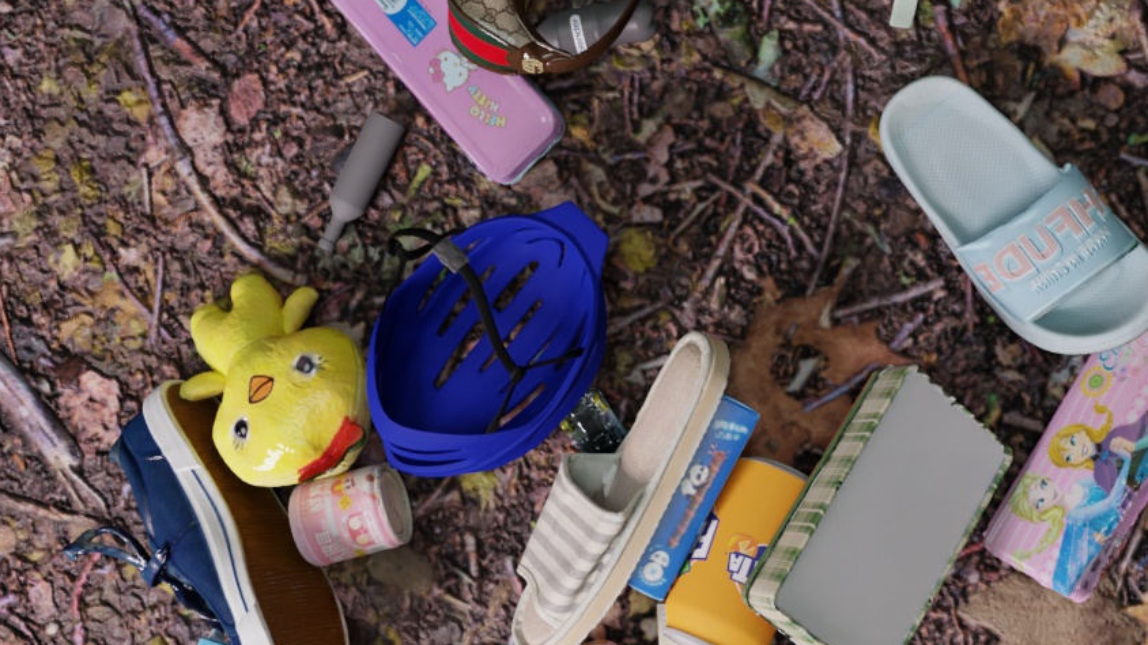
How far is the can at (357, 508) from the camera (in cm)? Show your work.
Endpoints: (291, 530), (409, 500)
True span ≈ 9.4 cm
Apparent span = sqrt((409 - 291)^2 + (530 - 500)^2) = 122 px
Focal length ≈ 1250 px
Distance from the camera = focal length * true span / apparent span = 1250 * 9.4 / 122 = 96.3 cm
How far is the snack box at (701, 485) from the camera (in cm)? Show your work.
Endpoints: (743, 403), (645, 595)
True span ≈ 15.8 cm
Apparent span = sqrt((743 - 645)^2 + (595 - 403)^2) = 216 px
Distance from the camera = focal length * true span / apparent span = 1250 * 15.8 / 216 = 91.4 cm
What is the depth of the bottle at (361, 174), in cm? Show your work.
Endpoints: (389, 118), (322, 250)
True span ≈ 11.6 cm
Apparent span = sqrt((389 - 322)^2 + (250 - 118)^2) = 148 px
Distance from the camera = focal length * true span / apparent span = 1250 * 11.6 / 148 = 98.0 cm
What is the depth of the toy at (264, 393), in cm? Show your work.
Endpoints: (255, 273), (255, 486)
True span ≈ 16.3 cm
Apparent span = 486 - 273 = 213 px
Distance from the camera = focal length * true span / apparent span = 1250 * 16.3 / 213 = 95.7 cm
